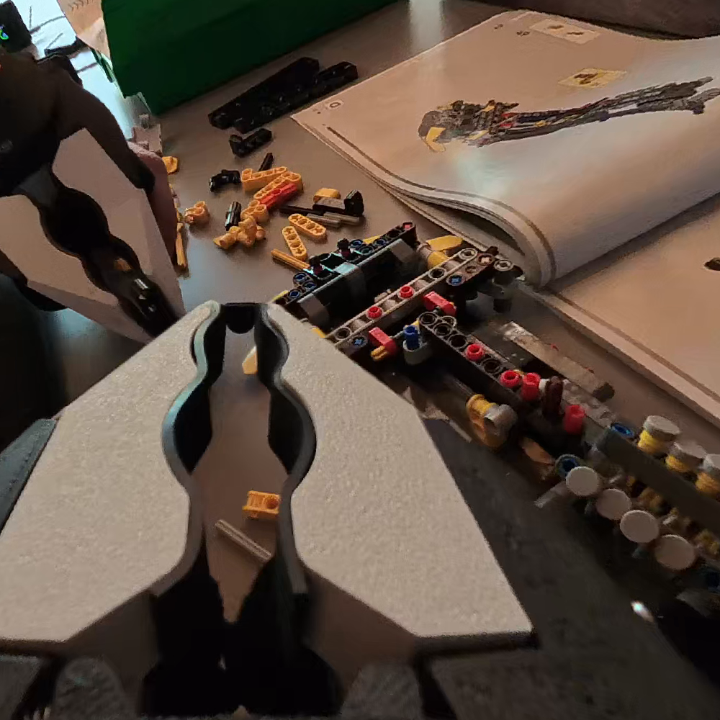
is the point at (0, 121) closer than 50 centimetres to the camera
Yes
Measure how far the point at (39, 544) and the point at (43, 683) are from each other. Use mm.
18 millimetres
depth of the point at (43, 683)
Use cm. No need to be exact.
5 centimetres
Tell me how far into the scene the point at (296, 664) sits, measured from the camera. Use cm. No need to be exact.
18 centimetres
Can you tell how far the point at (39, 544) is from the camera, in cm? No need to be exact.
7 centimetres
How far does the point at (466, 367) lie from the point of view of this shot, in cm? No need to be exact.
21 centimetres
